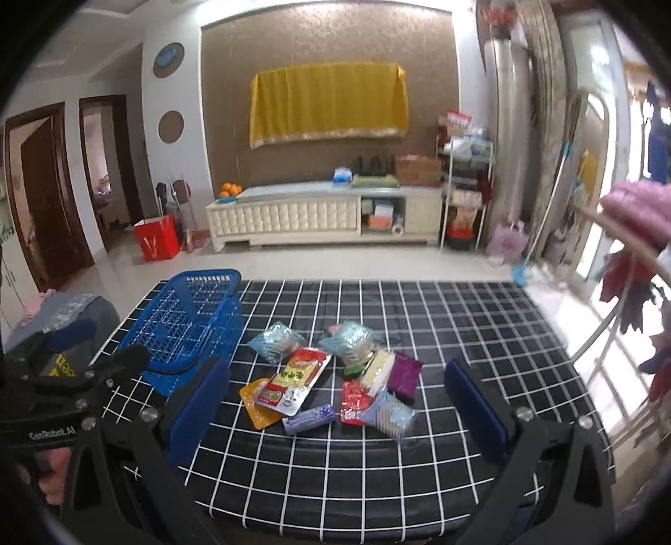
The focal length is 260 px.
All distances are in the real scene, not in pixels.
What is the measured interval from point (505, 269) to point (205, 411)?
1892 millimetres

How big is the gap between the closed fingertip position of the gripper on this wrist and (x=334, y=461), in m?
0.267

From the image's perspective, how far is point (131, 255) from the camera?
204.8cm

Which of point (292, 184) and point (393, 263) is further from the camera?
point (292, 184)

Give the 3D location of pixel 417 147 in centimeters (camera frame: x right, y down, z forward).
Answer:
(62.4, -105.8, 171.4)

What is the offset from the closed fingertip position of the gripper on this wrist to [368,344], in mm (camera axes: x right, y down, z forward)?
(55, 71, 319)

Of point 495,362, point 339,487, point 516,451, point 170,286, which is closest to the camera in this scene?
point 516,451

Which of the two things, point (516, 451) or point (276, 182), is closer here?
point (516, 451)

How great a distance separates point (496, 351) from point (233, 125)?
2205 mm

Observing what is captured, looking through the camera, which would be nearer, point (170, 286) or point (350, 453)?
point (350, 453)

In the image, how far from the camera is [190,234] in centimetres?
202.3

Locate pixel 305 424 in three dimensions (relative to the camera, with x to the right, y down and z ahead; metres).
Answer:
(-0.046, 0.203, 0.331)

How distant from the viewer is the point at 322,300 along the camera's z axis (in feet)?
2.008

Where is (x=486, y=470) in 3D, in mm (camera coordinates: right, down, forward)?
(213, 266, 248)

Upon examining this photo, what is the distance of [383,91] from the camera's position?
144.6 centimetres

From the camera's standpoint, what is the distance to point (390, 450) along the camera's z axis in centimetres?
30.5

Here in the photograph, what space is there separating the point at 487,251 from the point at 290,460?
6.161 feet

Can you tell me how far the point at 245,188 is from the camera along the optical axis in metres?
1.967

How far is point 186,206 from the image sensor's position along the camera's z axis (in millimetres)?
1974

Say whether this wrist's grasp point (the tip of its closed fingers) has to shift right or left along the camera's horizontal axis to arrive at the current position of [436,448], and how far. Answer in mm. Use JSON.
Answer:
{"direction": "right", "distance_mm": 143}

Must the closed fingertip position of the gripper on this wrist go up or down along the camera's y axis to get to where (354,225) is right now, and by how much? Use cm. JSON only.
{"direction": "up", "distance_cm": 45.0}

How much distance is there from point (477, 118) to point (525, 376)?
6.668 feet

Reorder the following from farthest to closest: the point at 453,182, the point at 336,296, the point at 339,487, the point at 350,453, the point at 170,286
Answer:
the point at 453,182 → the point at 336,296 → the point at 170,286 → the point at 350,453 → the point at 339,487

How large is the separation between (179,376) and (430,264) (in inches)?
61.53

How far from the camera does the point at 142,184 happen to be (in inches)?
102.08

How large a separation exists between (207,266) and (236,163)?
88.9cm

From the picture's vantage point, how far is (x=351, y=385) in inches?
15.91
